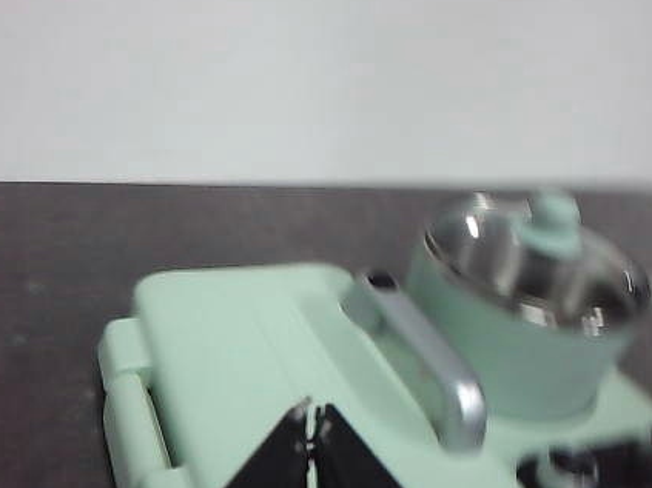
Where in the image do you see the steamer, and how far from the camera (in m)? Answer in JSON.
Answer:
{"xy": [531, 337], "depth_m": 0.428}

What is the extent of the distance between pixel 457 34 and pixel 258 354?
58.5 cm

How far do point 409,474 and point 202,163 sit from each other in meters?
0.535

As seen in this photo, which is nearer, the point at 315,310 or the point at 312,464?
the point at 312,464

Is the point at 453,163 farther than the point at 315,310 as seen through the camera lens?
Yes

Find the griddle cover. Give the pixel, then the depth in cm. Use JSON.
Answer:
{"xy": [247, 370], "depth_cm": 40.5}

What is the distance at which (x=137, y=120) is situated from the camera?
0.754 metres

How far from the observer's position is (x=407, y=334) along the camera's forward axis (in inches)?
16.08

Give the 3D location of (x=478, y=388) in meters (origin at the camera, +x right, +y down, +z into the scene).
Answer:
(0.082, 0.078, 0.377)

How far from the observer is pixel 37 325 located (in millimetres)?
534

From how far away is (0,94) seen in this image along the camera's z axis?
681 millimetres

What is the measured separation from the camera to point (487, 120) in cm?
95.4

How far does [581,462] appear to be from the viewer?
41.0 centimetres

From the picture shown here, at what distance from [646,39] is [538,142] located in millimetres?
199

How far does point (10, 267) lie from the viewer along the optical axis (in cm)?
59.2

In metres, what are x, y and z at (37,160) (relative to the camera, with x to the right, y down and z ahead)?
(-0.301, -0.087, 0.730)

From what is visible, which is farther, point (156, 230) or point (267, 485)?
point (156, 230)

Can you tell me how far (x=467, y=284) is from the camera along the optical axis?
43.8 centimetres

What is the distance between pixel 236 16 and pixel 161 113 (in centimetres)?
13.1
